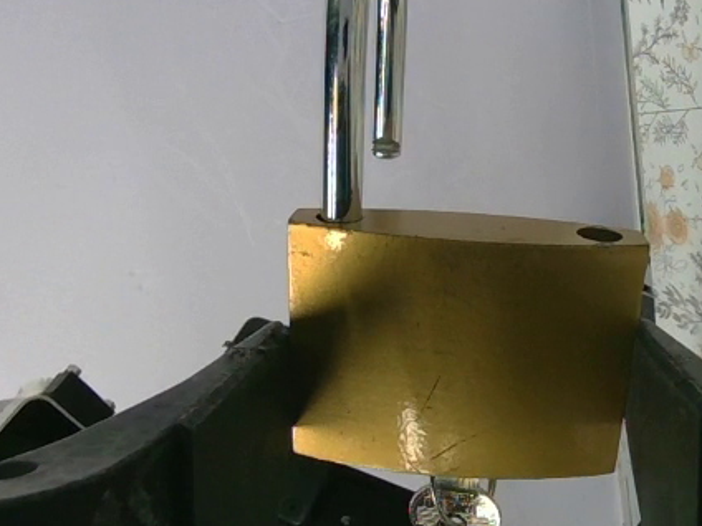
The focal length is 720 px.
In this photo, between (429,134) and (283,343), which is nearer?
(283,343)

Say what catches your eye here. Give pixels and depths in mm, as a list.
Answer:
- large brass padlock [467, 343]: 130 mm
- steel shackle [358, 27]: 125 mm

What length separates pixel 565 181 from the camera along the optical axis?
646mm

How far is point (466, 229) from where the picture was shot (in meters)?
0.133

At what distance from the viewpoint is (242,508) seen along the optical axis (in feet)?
0.364

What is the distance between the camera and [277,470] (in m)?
0.128

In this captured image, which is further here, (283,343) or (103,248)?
(103,248)

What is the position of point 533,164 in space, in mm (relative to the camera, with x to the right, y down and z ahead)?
(167, -90, 638)

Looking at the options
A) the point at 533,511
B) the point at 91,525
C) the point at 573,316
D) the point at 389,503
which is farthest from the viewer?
the point at 533,511

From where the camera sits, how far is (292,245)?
0.133 m

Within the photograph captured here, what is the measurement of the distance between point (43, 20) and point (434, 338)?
522 mm

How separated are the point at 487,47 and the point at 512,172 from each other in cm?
11.3

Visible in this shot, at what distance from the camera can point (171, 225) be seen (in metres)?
0.603

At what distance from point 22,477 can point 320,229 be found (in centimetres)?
6.6

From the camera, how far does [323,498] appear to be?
244 millimetres

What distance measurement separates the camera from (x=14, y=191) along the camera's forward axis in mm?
580

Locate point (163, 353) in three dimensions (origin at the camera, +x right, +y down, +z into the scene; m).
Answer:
(-0.152, 0.075, 0.625)

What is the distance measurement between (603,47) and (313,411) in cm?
56.8
